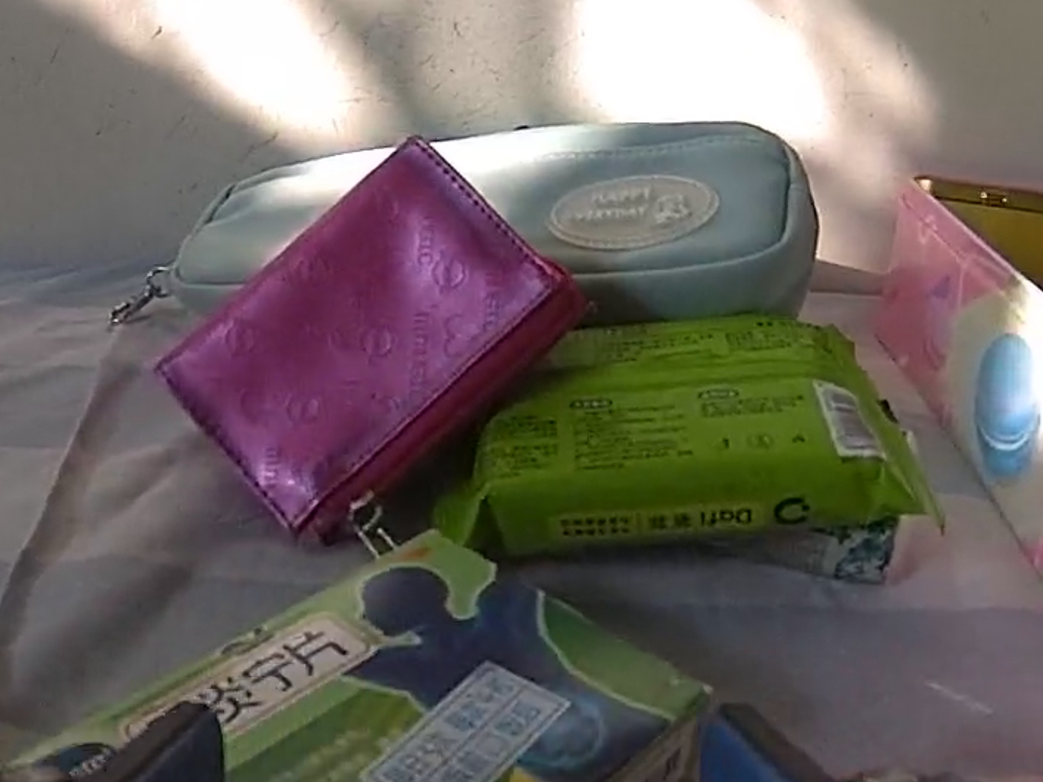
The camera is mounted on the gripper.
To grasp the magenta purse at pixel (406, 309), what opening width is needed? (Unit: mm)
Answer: Approximately 97 mm
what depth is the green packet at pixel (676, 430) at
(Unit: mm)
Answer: Approximately 278 mm
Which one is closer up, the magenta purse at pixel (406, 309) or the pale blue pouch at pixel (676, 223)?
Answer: The magenta purse
